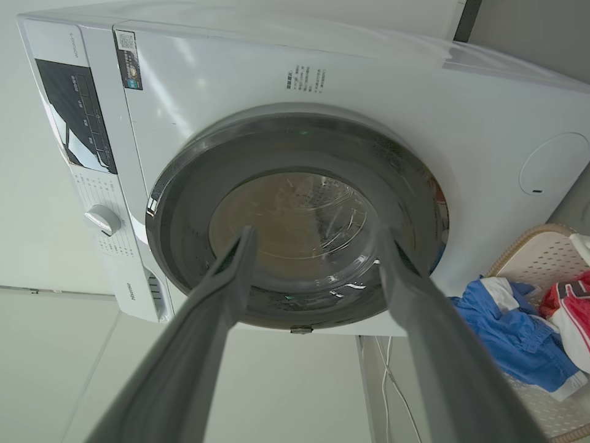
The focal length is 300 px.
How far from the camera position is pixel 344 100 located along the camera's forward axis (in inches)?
15.54

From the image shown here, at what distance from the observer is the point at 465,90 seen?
1.262ft

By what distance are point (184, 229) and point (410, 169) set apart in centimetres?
34.8

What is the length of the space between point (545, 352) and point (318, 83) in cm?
54.6

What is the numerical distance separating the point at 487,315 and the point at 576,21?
571 mm

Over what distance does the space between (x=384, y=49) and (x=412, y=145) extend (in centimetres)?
14.1

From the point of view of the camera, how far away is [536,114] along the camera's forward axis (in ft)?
1.322

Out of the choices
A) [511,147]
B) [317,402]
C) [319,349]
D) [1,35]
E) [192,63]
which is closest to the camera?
[192,63]

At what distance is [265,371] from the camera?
1.290 meters

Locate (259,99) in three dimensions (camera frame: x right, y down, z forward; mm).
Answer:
(-47, -159, 395)

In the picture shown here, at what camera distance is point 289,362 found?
1.369 metres

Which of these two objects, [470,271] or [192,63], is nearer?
[192,63]

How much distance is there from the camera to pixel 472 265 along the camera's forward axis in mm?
590

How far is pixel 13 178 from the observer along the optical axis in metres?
1.111

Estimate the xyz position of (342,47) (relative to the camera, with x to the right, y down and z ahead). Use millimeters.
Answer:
(61, -229, 390)

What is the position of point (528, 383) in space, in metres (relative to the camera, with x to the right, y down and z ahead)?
(0.393, 0.272, 0.479)

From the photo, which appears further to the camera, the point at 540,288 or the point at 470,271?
the point at 470,271

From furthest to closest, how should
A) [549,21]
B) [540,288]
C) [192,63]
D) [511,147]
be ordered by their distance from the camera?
[549,21], [540,288], [511,147], [192,63]

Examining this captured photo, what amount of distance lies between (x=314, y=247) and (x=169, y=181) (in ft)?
1.021

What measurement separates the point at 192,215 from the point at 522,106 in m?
0.500

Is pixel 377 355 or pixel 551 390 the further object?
pixel 377 355

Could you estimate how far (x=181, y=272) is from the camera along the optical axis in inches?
21.38

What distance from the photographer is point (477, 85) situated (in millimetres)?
380
